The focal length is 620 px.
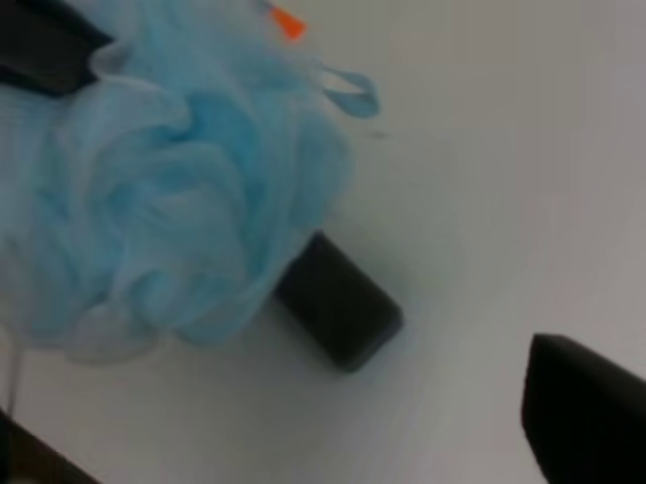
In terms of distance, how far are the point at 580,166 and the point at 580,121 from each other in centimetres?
3.6

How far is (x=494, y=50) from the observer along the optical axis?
477 millimetres

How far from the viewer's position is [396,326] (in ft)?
1.331

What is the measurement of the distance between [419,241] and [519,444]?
145 millimetres

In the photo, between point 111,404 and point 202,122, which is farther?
point 111,404

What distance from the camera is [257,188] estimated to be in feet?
0.682

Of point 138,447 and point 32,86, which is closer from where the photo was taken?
point 32,86

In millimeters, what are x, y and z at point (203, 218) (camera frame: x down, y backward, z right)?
(-12, -196, -40)

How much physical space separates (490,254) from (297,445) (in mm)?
177

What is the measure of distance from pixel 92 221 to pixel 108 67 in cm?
5.0

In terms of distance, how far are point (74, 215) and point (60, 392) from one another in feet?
1.026

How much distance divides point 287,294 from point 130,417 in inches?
5.46

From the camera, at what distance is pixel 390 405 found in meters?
0.389

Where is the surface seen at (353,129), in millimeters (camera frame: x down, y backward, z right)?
(-97, -478, 19)

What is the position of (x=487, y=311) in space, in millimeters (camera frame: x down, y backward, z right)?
(36, -398, 101)

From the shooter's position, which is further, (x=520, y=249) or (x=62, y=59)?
(x=520, y=249)

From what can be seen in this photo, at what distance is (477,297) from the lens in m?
0.403

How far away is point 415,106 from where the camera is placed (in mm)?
474

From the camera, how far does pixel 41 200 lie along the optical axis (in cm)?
18.9

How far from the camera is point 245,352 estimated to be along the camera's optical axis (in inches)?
16.96

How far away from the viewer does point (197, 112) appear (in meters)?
0.201
